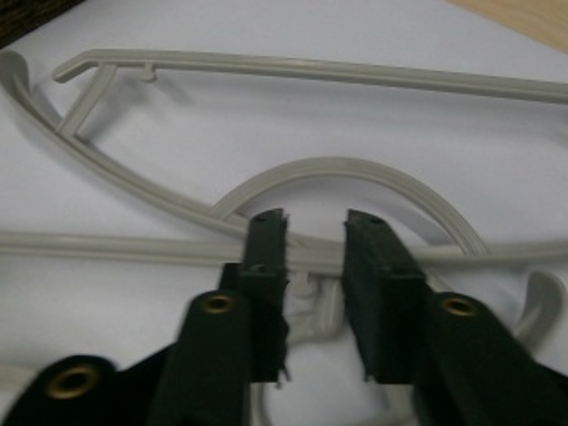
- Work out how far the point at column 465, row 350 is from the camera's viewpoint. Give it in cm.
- ~6.2 centimetres
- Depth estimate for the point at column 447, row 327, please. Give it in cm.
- ~6.7 centimetres
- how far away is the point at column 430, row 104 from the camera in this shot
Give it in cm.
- ~22.1 centimetres
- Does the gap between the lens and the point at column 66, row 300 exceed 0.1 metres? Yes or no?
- Yes
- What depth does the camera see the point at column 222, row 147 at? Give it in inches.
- ~8.5 inches
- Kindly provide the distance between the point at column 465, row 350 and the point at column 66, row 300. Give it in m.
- ~0.179 metres
